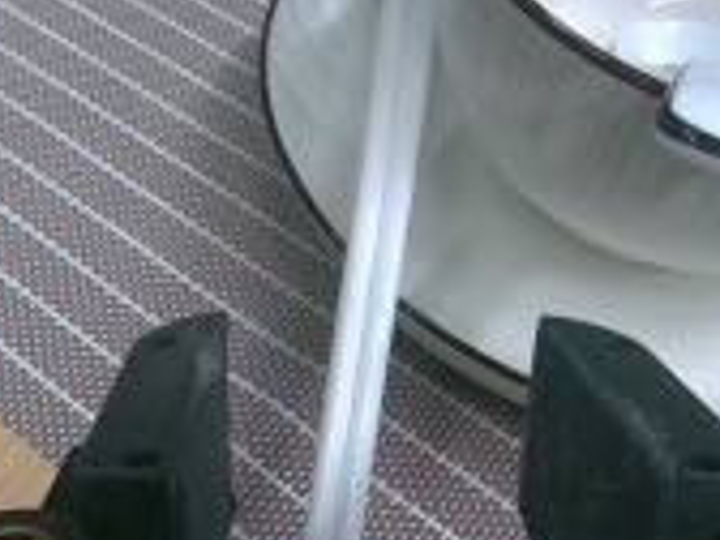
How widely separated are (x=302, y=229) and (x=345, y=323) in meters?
0.066

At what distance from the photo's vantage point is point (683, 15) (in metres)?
0.224

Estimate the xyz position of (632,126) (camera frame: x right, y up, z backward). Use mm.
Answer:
(42, 22, -152)

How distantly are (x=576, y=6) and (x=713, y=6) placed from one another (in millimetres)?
31

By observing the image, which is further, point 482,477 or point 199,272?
point 199,272

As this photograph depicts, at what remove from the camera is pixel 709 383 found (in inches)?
7.57

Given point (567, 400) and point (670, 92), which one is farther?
point (670, 92)

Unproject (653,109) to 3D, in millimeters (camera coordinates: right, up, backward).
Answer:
(44, 24, -148)

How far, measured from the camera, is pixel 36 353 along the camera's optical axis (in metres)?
0.185

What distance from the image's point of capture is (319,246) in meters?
0.214

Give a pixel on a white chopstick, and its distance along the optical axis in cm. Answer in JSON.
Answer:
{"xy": [375, 212], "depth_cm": 17.0}

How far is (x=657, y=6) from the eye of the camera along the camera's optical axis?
8.85 inches

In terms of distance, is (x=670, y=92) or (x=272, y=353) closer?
(x=670, y=92)

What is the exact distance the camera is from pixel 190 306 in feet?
0.651

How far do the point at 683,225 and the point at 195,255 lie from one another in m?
0.102

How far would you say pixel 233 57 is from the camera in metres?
0.252

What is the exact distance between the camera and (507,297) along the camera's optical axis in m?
0.201

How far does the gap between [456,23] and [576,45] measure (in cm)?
3.2
